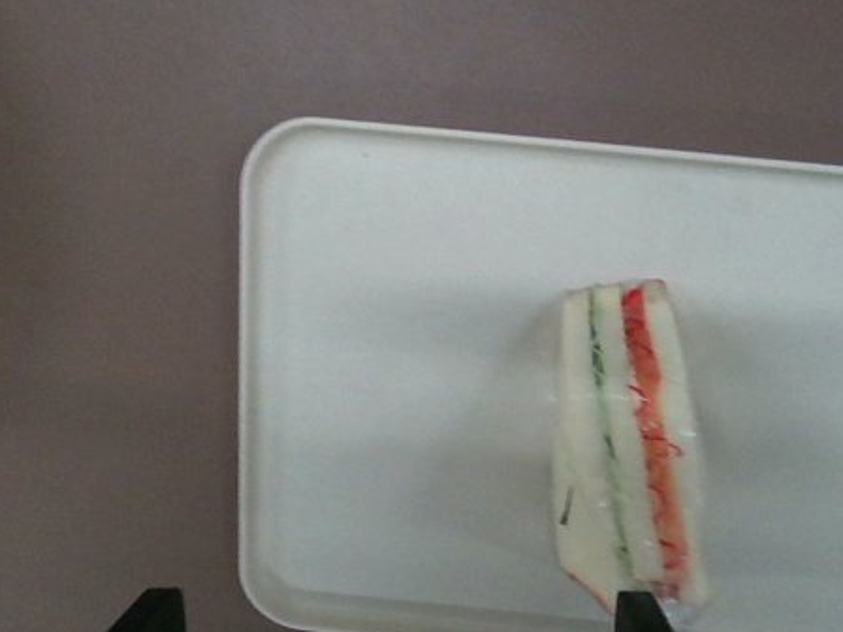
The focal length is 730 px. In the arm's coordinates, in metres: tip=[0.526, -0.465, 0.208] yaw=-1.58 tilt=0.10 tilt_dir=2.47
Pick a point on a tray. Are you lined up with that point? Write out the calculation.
Tray: at (401, 375)
Going straight down, the gripper lands at: (458, 370)
Gap right in the picture ≈ -0.029 m
Gap up in the picture ≈ -0.002 m
Picture right, in the arm's axes = (cos(yaw), sin(yaw)) = (cos(-1.58), sin(-1.58)) = (-0.009, -1.000)
Picture up, in the arm's axes = (-sin(yaw), cos(yaw)) = (1.000, -0.009)
Move = gap right × picture right + gap up × picture up = -0.029 × (-0.009, -1.000) + (-0.002) × (1.000, -0.009) = (-0.002, 0.029) m
Goal = tip + move = (0.526, -0.465) + (-0.002, 0.029) = (0.524, -0.436) m
Distance to move = √((-0.002)² + 0.029²) = 0.029 m
Lined up (within 0.02 m)? 0.029 ≥ 0.02, so no
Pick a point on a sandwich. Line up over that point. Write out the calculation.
Sandwich: at (623, 452)
Going straight down, the gripper lands at: (458, 370)
Gap right in the picture ≈ 0.071 m
Gap up in the picture ≈ -0.017 m
Picture right, in the arm's axes = (cos(yaw), sin(yaw)) = (cos(-1.58), sin(-1.58)) = (-0.009, -1.000)
Picture up, in the arm's axes = (-sin(yaw), cos(yaw)) = (1.000, -0.009)
Move = gap right × picture right + gap up × picture up = 0.071 × (-0.009, -1.000) + (-0.017) × (1.000, -0.009) = (-0.018, -0.071) m
Goal = tip + move = (0.526, -0.465) + (-0.018, -0.071) = (0.508, -0.536) m
Distance to move = √((-0.018)² + (-0.071)²) = 0.073 m
Lined up before the move (within 0.02 m)? 0.073 ≥ 0.02, so no
